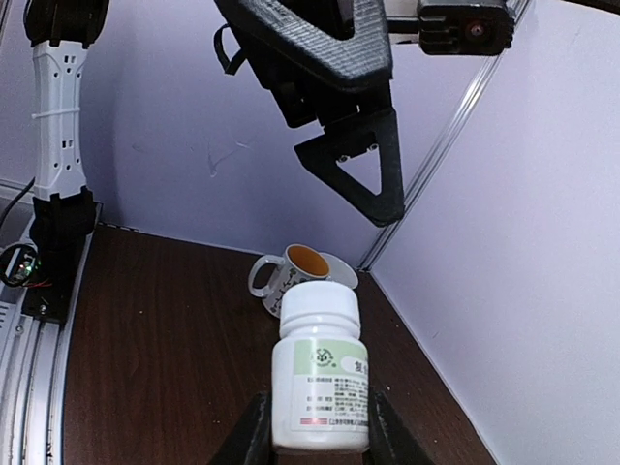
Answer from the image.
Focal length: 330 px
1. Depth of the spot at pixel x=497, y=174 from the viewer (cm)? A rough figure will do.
68 centimetres
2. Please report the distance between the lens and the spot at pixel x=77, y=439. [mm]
242 millimetres
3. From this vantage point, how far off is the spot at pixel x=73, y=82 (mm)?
295 millimetres
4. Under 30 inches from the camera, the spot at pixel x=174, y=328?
Yes
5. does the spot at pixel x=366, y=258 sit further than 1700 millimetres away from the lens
No
